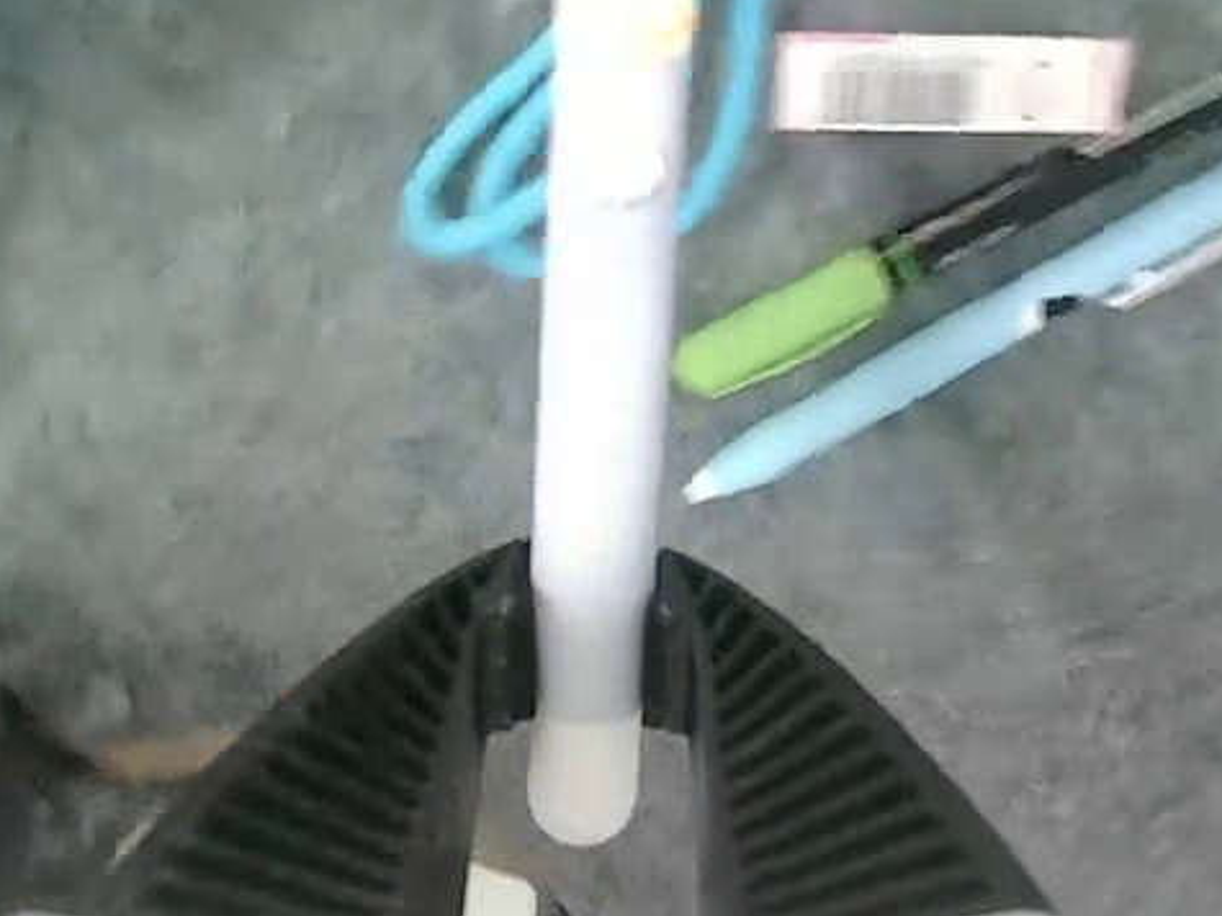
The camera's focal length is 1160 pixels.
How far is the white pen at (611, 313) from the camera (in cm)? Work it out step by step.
Actual size: about 1.3 cm
Edge pixels: (542, 310), (673, 316)
Apparent size = sqrt((673 - 542)^2 + (316 - 310)^2) = 131 px
Distance from the camera = focal length * actual size / apparent size = 1160 * 1.3 / 131 = 11.5 cm
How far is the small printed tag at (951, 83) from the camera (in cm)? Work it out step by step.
Actual size: about 1.6 cm
Edge pixels: (951, 132), (952, 34)
Apparent size = sqrt((952 - 951)^2 + (132 - 34)^2) = 98 px
Distance from the camera = focal length * actual size / apparent size = 1160 * 1.6 / 98 = 18.9 cm
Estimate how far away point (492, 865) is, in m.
0.249
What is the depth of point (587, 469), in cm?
11.9
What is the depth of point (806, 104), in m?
0.200
